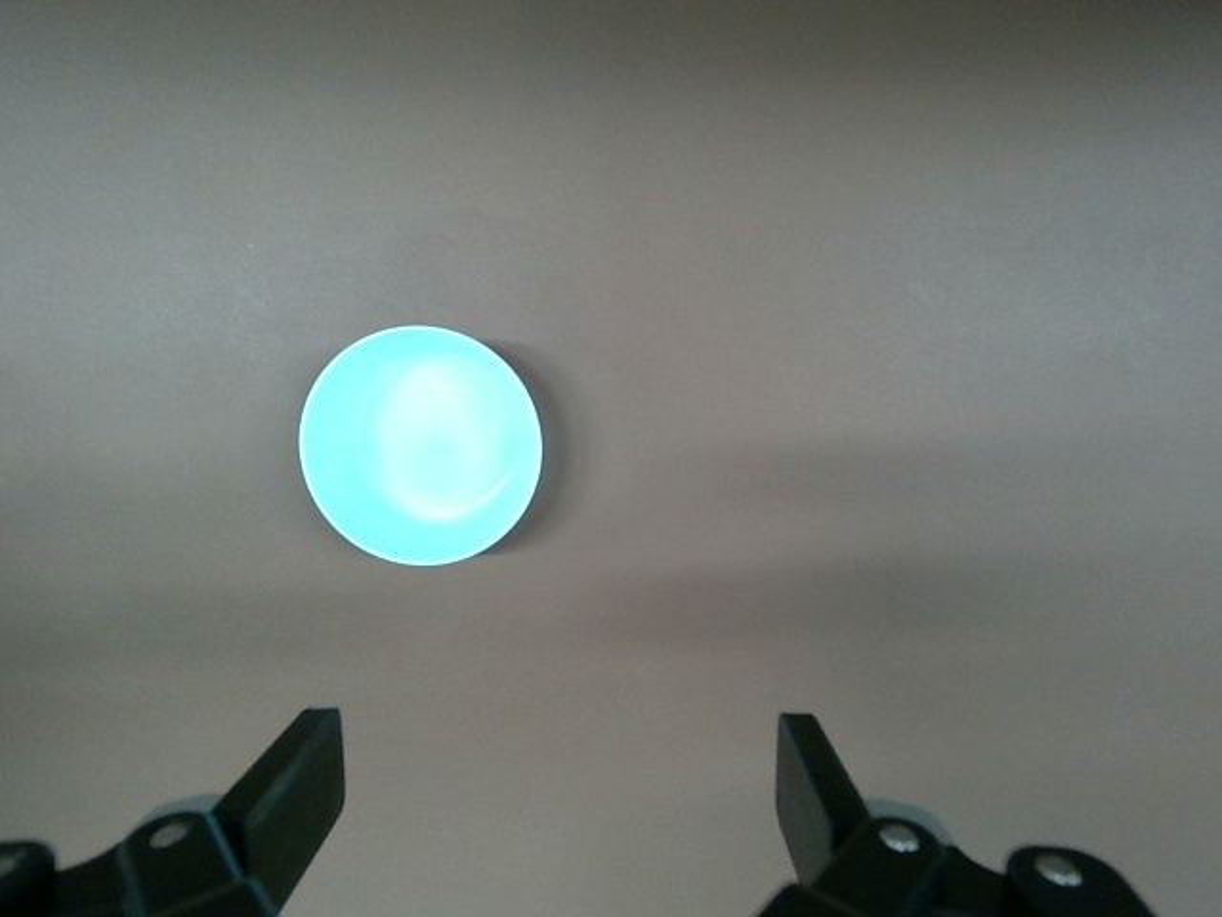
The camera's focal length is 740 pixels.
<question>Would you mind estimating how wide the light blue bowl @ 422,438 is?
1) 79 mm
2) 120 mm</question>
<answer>2</answer>
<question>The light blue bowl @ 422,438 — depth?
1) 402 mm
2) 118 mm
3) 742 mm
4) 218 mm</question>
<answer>1</answer>
